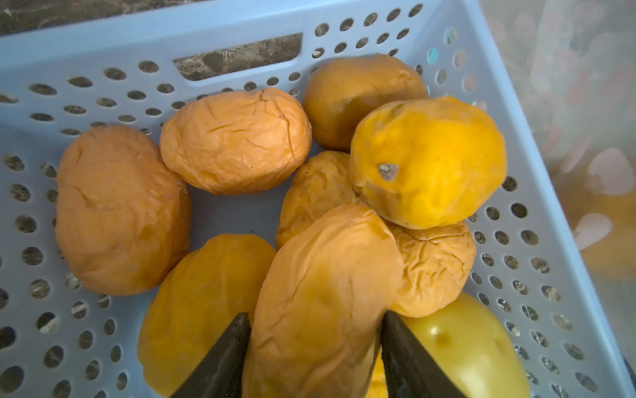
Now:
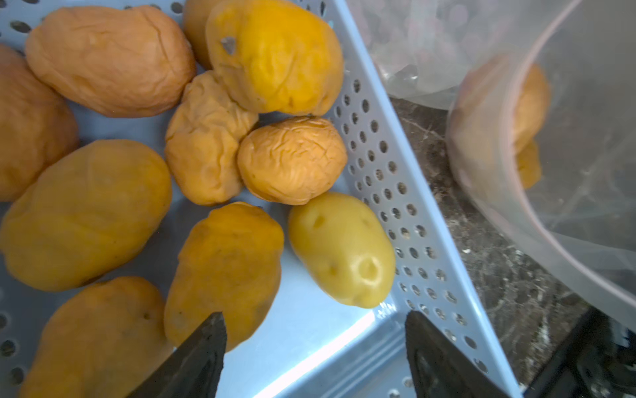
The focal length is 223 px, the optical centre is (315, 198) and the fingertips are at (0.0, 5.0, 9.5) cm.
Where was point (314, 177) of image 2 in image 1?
[448, 296]
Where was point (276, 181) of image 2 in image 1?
[410, 306]
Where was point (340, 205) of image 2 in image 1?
[468, 319]
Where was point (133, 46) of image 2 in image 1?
[262, 142]
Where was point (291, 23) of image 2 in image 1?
[471, 148]
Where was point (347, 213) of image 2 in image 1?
[477, 332]
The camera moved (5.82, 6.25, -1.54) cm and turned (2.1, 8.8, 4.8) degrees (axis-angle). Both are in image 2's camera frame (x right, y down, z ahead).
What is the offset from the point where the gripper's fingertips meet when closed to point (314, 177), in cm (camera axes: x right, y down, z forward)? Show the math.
Same point in image 1: (448, 296)
Lens distortion: small
Without the rotation = (448, 296) rotated by (-2.1, -8.8, -4.8) degrees = (414, 288)
Disparity in y = 288 − 177 = 111 px
Pixels from centre = 288 − 198 = 90 px
Depth = (focal length × move down − pixels from centre × move ahead) / disparity = (223 × 6.25 − 90 × (-1.54)) / 111 = (1393.75 − (-138.6)) / 111 = 1532.35 / 111 = 13.8 cm
Right of the camera = (x − centre x) × depth / focal length = (314 − 315) × 13.8 / 223 = -0.1 cm
Down from the camera = (y − centre y) × depth / focal length = (177 − 198) × 13.8 / 223 = -1.3 cm
From the fingertips = (right, down, depth) − fingertips = (-0.1, -1.3, 13.8) − (0.0, 5.0, 9.5) = (-0.1, -6.3, 4.3) cm
Between the fingers? no
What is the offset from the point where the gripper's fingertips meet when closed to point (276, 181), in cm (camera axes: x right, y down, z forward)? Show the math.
Same point in image 1: (410, 306)
Lens distortion: small
Without the rotation = (410, 306) rotated by (-2.1, -8.8, -4.8) degrees = (382, 303)
Disparity in y = 303 − 181 = 122 px
Pixels from centre = 303 − 198 = 105 px
Depth = (focal length × move down − pixels from centre × move ahead) / disparity = (223 × 6.25 − 105 × (-1.54)) / 122 = (1393.75 − (-161.7)) / 122 = 1555.45 / 122 = 12.7 cm
Right of the camera = (x − centre x) × depth / focal length = (276 − 315) × 12.7 / 223 = -2.2 cm
Down from the camera = (y − centre y) × depth / focal length = (181 − 198) × 12.7 / 223 = -1.0 cm
From the fingertips = (right, down, depth) − fingertips = (-2.2, -1.0, 12.7) − (0.0, 5.0, 9.5) = (-2.2, -6.0, 3.2) cm
Between the fingers? no
